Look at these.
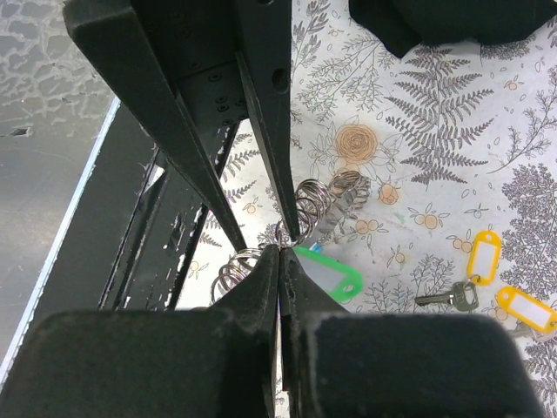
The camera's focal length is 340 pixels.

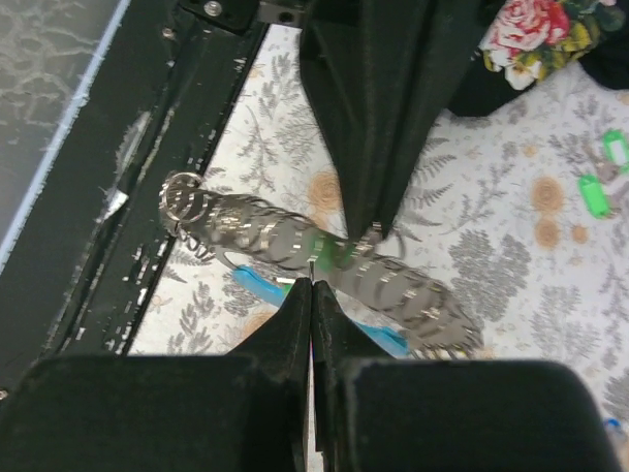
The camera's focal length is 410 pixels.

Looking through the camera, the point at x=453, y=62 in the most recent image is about 0.119 m away.
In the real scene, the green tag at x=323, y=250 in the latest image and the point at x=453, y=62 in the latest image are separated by 0.076 m, point to point.
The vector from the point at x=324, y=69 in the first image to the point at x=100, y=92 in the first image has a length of 0.232 m.
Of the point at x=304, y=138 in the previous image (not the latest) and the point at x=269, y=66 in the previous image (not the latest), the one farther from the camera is the point at x=304, y=138 in the previous image (not the latest).
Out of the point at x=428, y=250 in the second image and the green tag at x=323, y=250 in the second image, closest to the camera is the green tag at x=323, y=250 in the second image.
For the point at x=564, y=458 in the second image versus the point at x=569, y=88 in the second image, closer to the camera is the point at x=564, y=458 in the second image.
